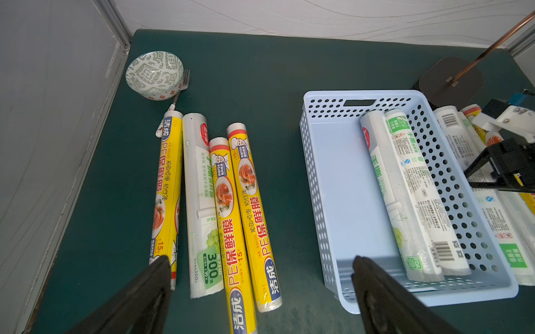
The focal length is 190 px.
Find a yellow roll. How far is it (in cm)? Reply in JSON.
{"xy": [266, 288], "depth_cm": 27.3}
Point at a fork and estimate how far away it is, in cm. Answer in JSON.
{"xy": [181, 85], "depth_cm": 42.1}
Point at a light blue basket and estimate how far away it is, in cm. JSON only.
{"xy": [354, 228], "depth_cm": 34.5}
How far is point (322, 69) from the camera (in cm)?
49.9
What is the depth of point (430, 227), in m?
0.316
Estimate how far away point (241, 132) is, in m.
0.376
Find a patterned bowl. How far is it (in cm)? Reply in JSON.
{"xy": [155, 72], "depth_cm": 45.6}
